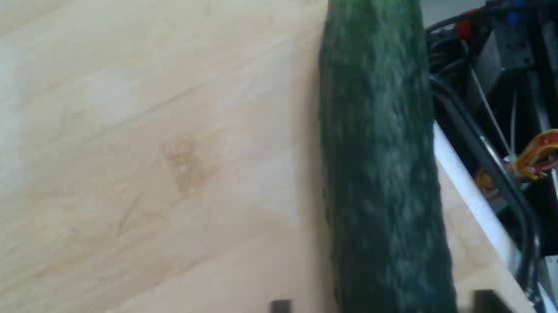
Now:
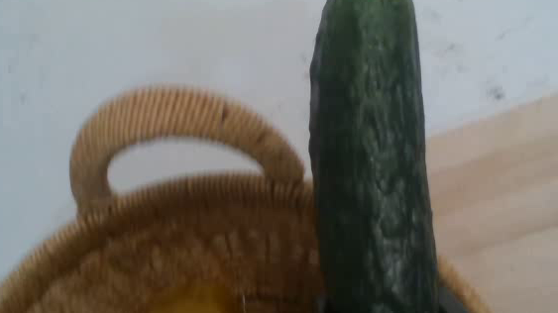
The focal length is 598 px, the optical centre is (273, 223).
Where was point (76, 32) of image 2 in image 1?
out of view
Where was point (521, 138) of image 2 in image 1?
out of view
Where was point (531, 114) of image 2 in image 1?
out of view
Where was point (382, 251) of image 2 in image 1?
moved
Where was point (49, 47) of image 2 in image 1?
out of view
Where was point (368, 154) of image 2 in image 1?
moved
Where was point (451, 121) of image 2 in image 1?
out of view
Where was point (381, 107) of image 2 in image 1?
moved
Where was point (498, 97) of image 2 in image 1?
out of view
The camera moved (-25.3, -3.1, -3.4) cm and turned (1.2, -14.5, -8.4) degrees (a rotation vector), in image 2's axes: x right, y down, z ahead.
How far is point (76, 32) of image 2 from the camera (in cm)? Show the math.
Match in image 1: out of view, so can't triangulate
Depth by eye ≈ 41.9 cm
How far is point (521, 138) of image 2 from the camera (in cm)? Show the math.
Match in image 1: out of view, so can't triangulate
Depth by eye ≈ 31.7 cm
